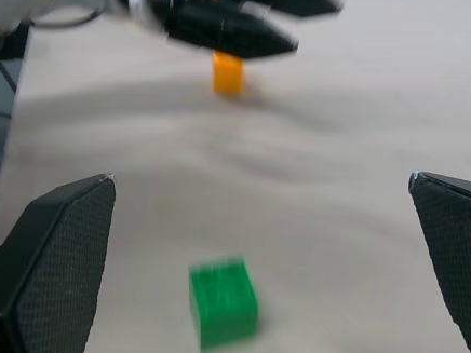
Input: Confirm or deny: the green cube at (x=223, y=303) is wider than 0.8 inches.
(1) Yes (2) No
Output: 1
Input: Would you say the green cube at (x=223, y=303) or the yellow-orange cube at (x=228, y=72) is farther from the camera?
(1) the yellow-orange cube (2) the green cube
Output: 1
